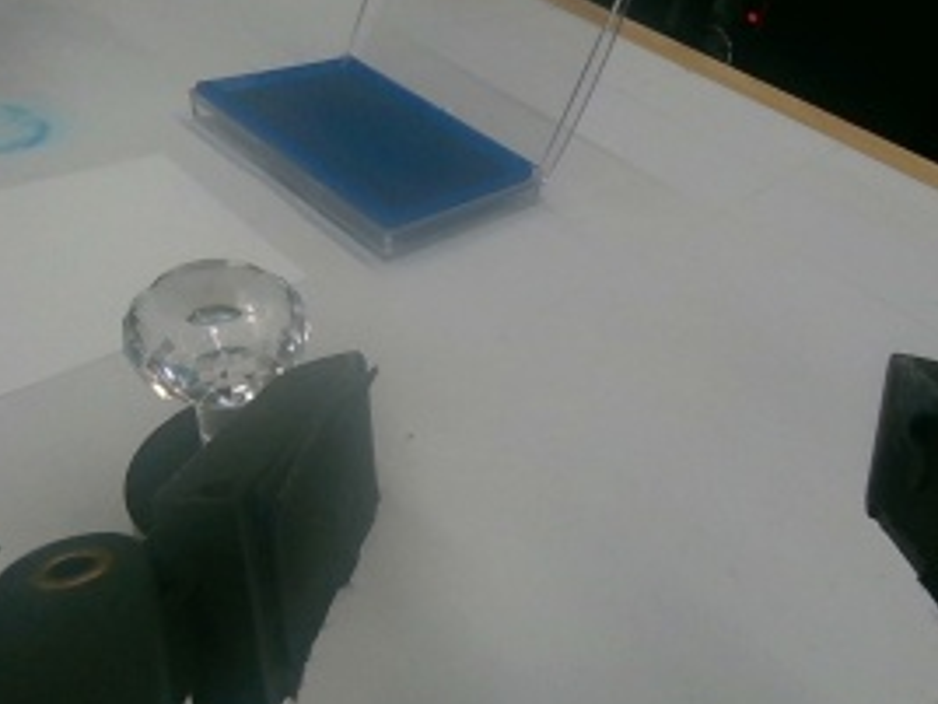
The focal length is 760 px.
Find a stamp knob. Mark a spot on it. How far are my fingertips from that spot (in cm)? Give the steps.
Where the fingertips would meet: at (622, 425), depth ~ 11.2 cm
Stamp knob: at (215, 330), depth ~ 15.0 cm
Ahead = object depth - fingertip depth = 15.0 - 11.2 = 3.8 cm
Right of the fingertips ~ -7.7 cm
Down from the fingertips ~ -1.6 cm
Distance = sqrt(ahead**2 + right**2 + down**2) = sqrt(3.8**2 + (-7.7)**2 + (-1.6)**2) = 8.7 cm
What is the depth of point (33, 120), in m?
0.316
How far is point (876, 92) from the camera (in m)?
1.708
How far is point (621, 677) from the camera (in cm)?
18.5
